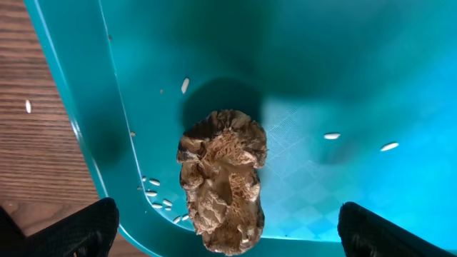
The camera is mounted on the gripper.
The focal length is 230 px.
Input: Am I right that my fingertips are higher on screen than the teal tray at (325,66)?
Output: no
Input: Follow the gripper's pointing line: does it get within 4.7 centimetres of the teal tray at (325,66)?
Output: no
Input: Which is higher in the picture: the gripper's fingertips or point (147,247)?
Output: the gripper's fingertips
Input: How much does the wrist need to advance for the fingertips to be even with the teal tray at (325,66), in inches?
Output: approx. 0.7 inches
